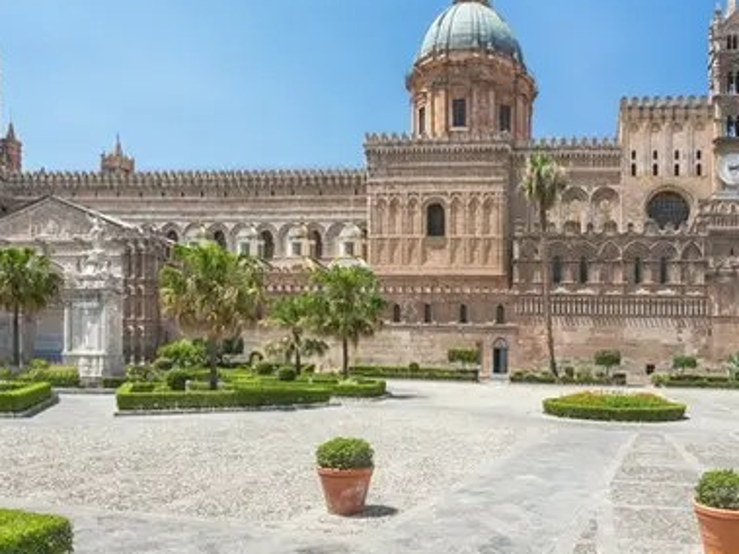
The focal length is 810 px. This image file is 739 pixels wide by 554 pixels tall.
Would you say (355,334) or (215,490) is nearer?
(215,490)

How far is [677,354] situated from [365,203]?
24350mm

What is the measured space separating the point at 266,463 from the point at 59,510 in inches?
225

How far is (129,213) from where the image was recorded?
64608 millimetres

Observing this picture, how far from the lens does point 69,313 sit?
41121 millimetres

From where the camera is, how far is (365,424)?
2543 cm

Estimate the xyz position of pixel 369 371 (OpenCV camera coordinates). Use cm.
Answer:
(-4, 542, 4660)

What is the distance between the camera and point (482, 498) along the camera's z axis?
46.2 ft

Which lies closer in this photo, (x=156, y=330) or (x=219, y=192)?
(x=156, y=330)

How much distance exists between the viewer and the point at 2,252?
129 ft

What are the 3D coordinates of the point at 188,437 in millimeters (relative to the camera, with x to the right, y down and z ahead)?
(-4926, 4365, 21677)

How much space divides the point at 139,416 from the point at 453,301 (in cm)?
3020

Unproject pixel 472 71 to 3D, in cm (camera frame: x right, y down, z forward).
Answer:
(758, -1523, 6062)

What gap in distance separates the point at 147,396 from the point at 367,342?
87.3 ft

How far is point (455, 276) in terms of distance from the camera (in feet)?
185

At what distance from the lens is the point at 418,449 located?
20.1 metres

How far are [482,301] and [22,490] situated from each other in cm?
4186

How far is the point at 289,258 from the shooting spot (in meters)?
61.9

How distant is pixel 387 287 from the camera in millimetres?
55253

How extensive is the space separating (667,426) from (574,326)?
26.7 metres

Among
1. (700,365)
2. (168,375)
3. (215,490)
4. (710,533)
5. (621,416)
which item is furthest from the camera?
(700,365)

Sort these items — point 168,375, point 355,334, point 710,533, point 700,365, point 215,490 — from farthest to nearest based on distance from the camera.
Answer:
1. point 700,365
2. point 355,334
3. point 168,375
4. point 215,490
5. point 710,533
